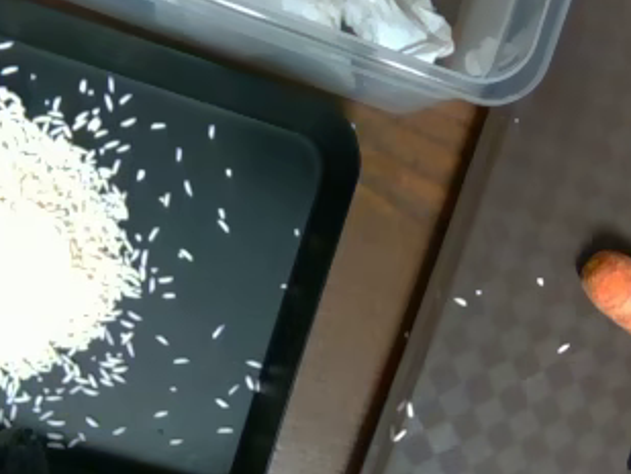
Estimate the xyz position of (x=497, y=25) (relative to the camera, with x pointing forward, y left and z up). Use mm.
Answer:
(239, -67, 77)

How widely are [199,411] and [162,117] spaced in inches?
5.06

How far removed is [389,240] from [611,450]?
0.148m

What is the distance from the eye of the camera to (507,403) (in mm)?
306

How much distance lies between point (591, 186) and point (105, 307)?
0.227 metres

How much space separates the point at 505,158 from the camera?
30.3 cm

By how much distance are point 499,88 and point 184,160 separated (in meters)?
0.141

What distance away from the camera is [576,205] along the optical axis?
307 millimetres

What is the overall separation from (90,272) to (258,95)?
0.104 m

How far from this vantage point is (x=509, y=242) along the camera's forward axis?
0.304m

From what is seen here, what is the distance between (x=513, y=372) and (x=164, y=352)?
159 millimetres

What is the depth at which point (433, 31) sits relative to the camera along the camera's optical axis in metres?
0.284

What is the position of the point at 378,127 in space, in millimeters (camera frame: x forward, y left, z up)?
(299, -29, 50)

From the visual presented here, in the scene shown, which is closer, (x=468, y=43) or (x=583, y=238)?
(x=468, y=43)

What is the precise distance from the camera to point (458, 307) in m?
0.303

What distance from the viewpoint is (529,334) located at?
306 millimetres

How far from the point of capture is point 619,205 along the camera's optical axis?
12.19 inches

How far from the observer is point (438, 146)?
303 mm

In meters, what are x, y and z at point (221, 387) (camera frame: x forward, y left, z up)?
(0.293, 0.041, -0.066)
